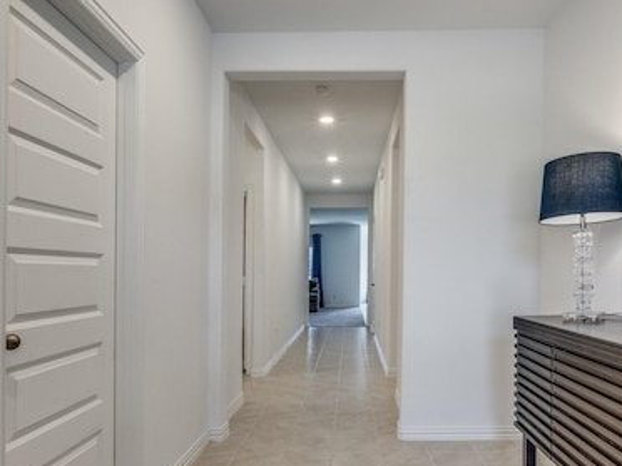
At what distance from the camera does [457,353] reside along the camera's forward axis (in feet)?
9.43

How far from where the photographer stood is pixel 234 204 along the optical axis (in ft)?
11.9

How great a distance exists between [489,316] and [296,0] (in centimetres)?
230

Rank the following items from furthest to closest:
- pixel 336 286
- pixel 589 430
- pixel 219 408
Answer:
pixel 336 286
pixel 219 408
pixel 589 430

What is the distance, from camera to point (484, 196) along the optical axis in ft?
9.69

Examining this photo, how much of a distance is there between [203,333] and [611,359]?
229 cm

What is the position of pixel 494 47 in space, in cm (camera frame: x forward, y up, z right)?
(303, 123, 123)

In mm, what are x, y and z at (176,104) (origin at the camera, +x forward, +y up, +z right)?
(2560, 679, -711)

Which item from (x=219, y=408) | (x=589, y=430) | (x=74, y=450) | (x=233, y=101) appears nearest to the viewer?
(x=589, y=430)

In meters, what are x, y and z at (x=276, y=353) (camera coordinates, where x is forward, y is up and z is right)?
(5.64, -1.54, -0.42)

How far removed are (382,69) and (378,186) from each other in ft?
12.0

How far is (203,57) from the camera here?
303cm

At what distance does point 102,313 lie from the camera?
74.0 inches

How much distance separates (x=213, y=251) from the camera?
120 inches

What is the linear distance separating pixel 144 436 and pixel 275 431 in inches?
51.0

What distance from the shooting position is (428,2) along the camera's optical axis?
9.05 ft

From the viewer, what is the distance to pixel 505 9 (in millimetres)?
2810

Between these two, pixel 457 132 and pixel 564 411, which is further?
pixel 457 132

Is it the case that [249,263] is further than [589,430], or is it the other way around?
[249,263]

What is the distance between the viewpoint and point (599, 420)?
1301 mm

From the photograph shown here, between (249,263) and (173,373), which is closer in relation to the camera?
(173,373)

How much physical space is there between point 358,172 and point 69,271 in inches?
230

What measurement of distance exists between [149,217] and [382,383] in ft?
10.3
